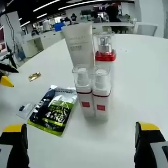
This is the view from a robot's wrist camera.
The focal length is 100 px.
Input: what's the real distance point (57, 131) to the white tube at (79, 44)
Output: That's roughly 7.5 in.
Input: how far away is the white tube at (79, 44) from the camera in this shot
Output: It's 7.0 in away.
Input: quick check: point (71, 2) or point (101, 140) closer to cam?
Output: The nearer one is point (101, 140).
